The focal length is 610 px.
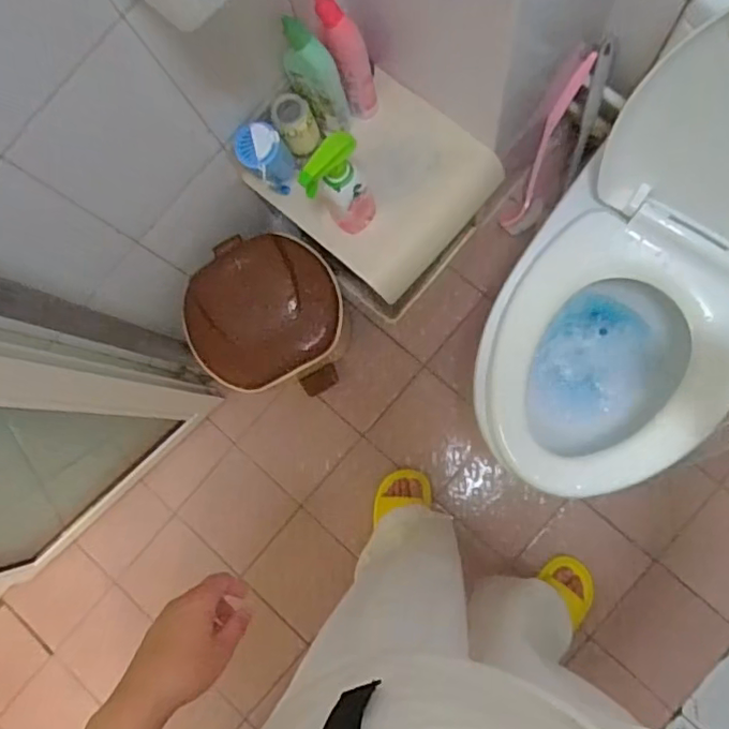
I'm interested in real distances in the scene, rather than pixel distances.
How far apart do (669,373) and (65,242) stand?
39.23 inches

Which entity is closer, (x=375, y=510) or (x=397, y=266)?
(x=397, y=266)

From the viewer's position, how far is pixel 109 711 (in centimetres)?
39.9

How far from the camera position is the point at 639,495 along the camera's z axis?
3.933 ft

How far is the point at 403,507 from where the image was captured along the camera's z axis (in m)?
1.238

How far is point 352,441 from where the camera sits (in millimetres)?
1283

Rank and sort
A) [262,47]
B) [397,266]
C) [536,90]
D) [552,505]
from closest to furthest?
[262,47], [397,266], [536,90], [552,505]

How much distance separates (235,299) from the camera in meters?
1.035

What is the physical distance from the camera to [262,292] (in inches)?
40.84

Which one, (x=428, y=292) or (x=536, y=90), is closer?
(x=536, y=90)

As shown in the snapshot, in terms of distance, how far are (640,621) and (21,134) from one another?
129.2cm

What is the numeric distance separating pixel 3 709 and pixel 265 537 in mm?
661

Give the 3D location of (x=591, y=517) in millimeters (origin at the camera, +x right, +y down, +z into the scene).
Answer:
(451, 304, 1219)

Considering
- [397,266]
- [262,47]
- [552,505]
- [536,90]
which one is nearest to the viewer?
[262,47]

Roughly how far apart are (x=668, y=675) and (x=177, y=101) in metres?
1.319

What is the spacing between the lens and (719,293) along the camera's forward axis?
886 millimetres

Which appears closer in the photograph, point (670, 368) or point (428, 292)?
point (670, 368)

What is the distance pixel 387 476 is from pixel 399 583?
0.479 m

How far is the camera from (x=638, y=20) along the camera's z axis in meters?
0.955

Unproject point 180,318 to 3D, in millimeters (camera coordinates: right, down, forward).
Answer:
(-329, -82, 1097)

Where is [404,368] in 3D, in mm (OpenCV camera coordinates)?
(86, 8, 1306)

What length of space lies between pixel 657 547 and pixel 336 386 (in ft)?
2.336

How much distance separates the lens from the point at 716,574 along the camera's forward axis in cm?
119.0
